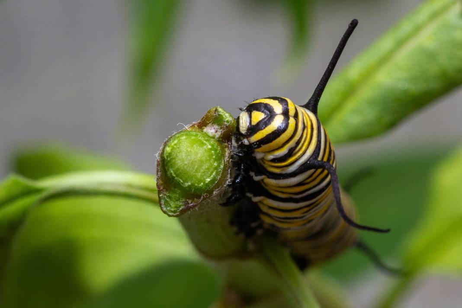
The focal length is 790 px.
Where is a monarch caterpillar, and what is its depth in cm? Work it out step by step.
Position in the image: (293, 176)
Opposite edges: (275, 97), (312, 263)
Size in the image = √((312 - 275)² + (263 - 97)²) = 170 px
Physical size ≈ 1.4 cm
Distance from the camera = focal length · physical size / size in the image = 790 · 1.4 / 170 = 6.5 cm
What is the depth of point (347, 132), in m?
0.076
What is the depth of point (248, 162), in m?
0.066
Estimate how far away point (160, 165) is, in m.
0.059
